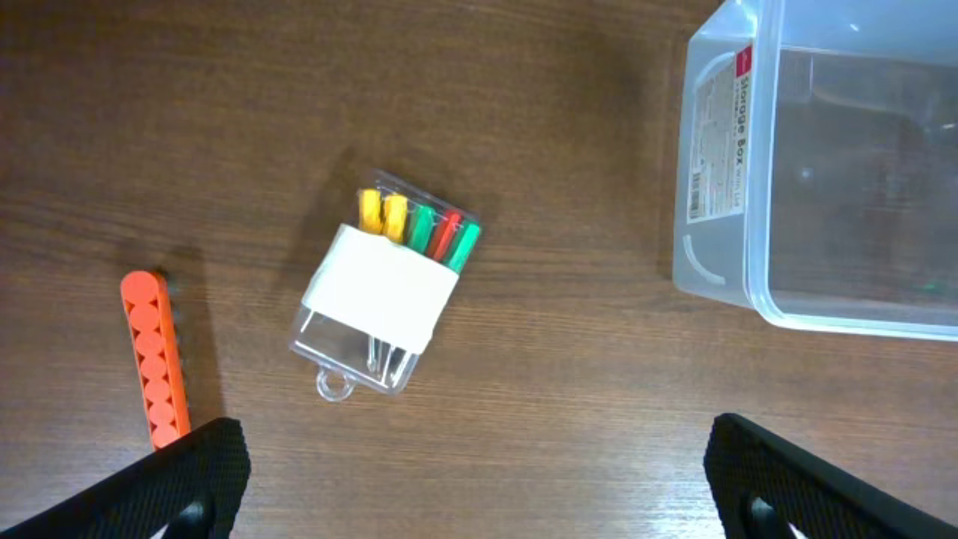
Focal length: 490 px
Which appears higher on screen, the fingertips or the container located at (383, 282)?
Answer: The container located at (383, 282).
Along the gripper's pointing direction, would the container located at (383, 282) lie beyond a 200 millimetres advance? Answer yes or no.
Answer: No.
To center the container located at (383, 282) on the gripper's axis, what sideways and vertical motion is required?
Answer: Left: 51 millimetres and down: 48 millimetres.
